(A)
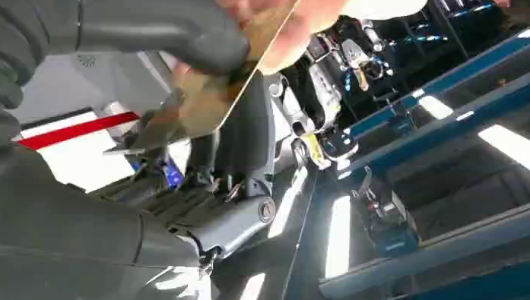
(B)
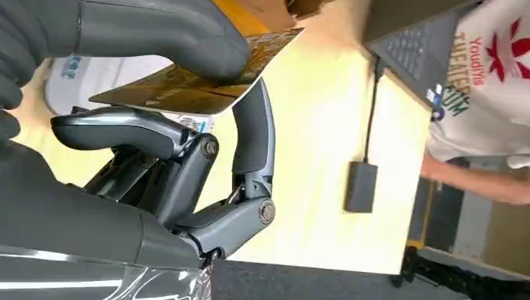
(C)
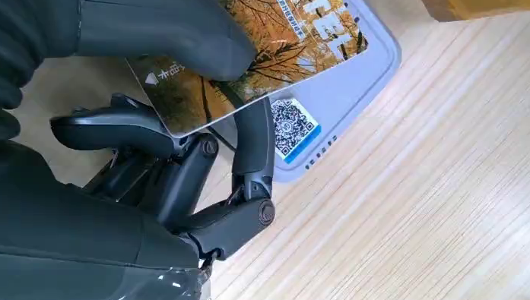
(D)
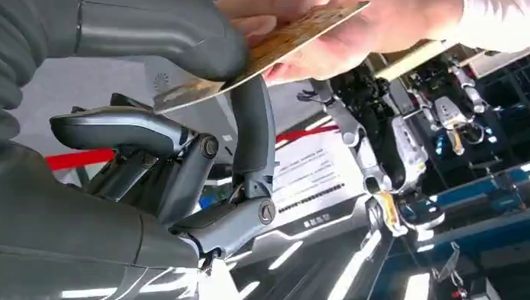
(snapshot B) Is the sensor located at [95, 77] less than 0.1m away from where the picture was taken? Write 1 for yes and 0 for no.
0
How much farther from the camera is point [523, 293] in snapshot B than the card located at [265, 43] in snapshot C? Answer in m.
1.53m
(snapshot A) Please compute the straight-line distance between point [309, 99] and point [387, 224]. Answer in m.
about 0.98m
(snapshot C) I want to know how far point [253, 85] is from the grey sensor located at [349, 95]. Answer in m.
about 0.06m
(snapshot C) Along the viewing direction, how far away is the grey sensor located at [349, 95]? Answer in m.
about 0.16m
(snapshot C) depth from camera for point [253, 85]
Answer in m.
about 0.12m
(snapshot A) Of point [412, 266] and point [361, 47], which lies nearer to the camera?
point [412, 266]
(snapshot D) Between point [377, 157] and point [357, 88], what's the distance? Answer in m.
about 0.41m
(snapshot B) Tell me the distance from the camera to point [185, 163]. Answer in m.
about 0.12m
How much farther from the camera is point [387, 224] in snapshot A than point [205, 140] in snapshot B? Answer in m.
2.10m
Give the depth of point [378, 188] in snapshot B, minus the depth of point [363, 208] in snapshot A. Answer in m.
-1.83m
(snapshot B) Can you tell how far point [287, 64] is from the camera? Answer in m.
about 0.37m
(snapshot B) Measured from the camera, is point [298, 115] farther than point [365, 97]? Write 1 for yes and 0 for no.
0
